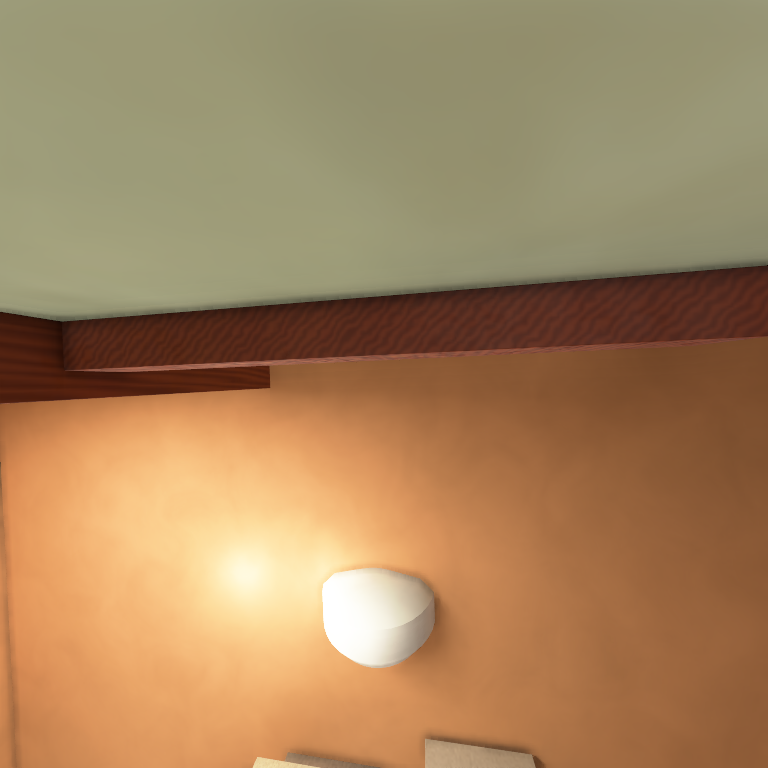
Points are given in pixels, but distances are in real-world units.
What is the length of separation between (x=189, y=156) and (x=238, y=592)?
6.275ft

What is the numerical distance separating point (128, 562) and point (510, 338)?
226.5cm

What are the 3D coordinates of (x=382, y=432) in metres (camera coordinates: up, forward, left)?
(-0.235, 1.343, 0.007)

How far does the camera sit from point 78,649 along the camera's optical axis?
1622 mm

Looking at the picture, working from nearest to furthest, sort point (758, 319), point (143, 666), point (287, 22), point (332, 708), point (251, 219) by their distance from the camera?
1. point (287, 22)
2. point (251, 219)
3. point (758, 319)
4. point (332, 708)
5. point (143, 666)

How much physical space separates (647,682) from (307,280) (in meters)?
2.06

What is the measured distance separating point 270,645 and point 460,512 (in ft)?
4.04

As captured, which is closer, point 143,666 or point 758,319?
point 758,319

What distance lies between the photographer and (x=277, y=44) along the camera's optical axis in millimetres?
117

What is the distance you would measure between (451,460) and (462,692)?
43.40 inches

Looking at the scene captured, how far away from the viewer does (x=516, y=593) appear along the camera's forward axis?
1267mm

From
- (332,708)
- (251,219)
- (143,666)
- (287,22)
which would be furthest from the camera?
(143,666)

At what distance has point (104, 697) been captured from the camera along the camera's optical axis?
160.2 cm

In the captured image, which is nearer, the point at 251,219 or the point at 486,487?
the point at 251,219

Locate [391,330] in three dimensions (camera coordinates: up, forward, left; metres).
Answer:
(0.090, 0.465, -0.013)

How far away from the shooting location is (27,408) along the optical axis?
164.5cm

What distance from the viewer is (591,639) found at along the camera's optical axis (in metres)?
1.23

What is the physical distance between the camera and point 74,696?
163.2 centimetres

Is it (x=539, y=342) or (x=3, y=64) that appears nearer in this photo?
(x=3, y=64)

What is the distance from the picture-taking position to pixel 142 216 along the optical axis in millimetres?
230

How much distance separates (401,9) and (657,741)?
2326 millimetres

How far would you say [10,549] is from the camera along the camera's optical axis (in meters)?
1.68

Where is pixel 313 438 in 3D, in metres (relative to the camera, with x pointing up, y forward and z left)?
(-0.274, 1.393, 0.355)
